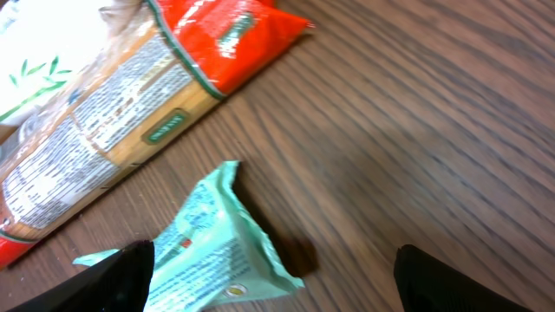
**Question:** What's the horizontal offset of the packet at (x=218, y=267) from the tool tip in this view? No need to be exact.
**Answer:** Something like 0.03 m left.

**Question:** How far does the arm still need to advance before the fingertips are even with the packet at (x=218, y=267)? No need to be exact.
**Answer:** Looks like 0.03 m.

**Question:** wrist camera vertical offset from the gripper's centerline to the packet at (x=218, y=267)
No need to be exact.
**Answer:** Roughly 0.04 m down.

